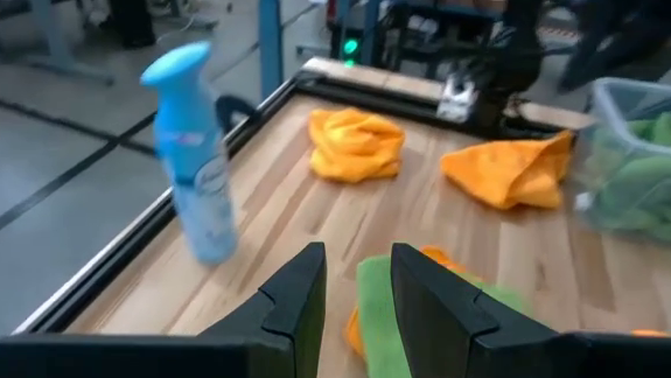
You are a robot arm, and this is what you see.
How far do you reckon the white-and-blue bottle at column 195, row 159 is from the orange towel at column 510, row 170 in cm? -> 43.4
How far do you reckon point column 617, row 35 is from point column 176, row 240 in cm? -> 50.2
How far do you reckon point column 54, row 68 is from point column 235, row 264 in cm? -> 302.3
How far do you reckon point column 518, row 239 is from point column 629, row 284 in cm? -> 13.1
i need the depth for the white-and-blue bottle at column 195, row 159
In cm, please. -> 34.3
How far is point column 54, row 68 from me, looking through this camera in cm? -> 262.5
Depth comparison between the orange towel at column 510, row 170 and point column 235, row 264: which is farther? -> orange towel at column 510, row 170
